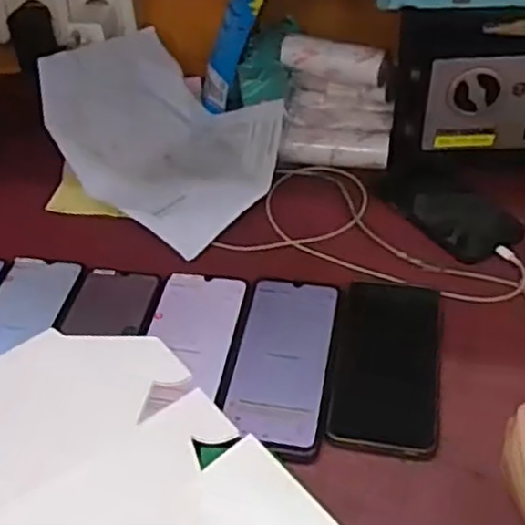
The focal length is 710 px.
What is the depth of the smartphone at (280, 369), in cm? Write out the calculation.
Edge pixels: (301, 284), (277, 452)
Physical size across the view ≈ 13.5 cm
Apparent size = √((301 − 277)² + (452 − 284)²) = 170 px
Depth = focal length × physical size / apparent size = 710 × 13.5 / 170 = 56.4 cm
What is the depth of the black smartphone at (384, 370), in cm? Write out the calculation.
Edge pixels: (394, 285), (383, 452)
Physical size across the view ≈ 13.2 cm
Apparent size = √((394 − 383)² + (452 − 285)²) = 167 px
Depth = focal length × physical size / apparent size = 710 × 13.2 / 167 = 56.1 cm
